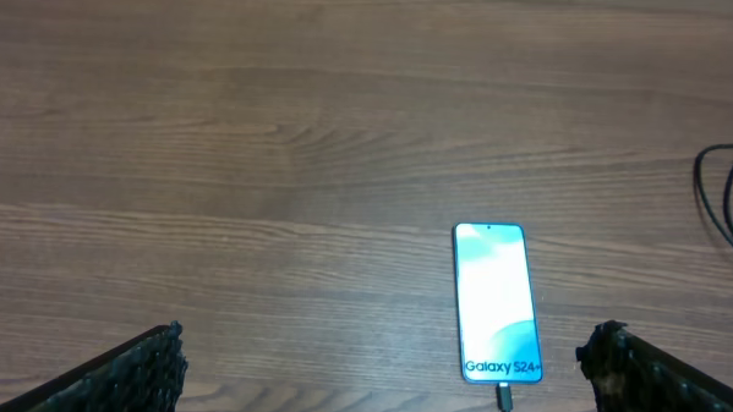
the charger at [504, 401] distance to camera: 14.1 inches
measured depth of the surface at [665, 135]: 19.4 inches
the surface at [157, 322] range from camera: 14.9 inches
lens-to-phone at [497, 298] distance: 15.5 inches
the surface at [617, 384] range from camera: 3.0 inches
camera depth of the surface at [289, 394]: 14.1 inches
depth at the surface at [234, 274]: 15.7 inches
